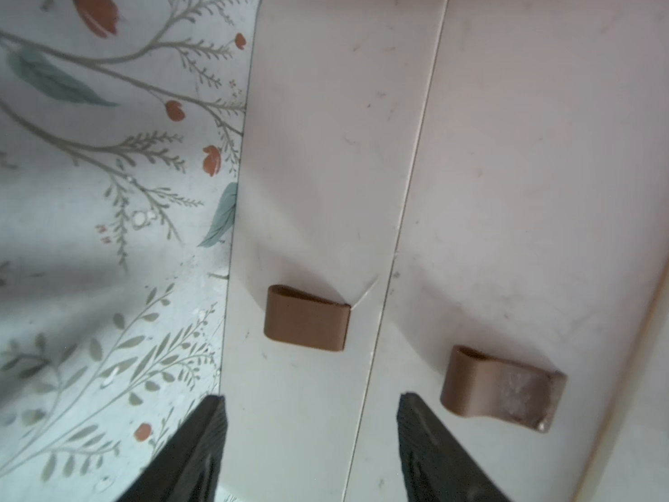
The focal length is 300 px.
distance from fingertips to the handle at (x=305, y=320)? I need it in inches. Approx. 1.4in.
